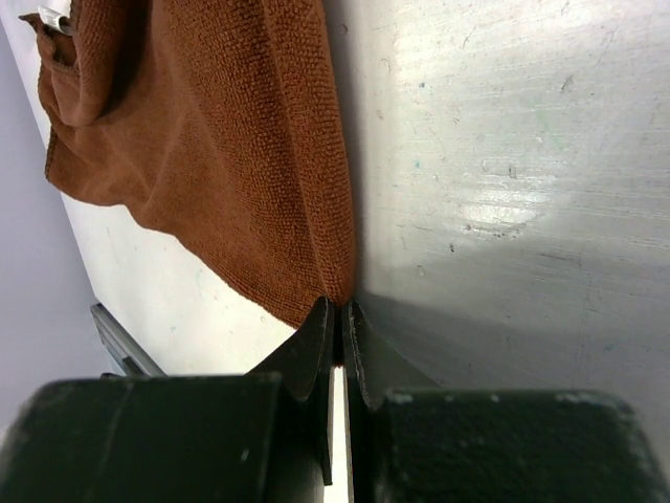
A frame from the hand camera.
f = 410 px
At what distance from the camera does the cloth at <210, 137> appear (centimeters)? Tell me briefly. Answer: The cloth at <210, 137> lies at roughly 15.7 centimetres from the camera.
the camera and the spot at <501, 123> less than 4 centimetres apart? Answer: nope
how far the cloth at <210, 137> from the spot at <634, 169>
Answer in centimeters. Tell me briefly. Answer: The Euclidean distance from the cloth at <210, 137> to the spot at <634, 169> measures 13.6 centimetres.
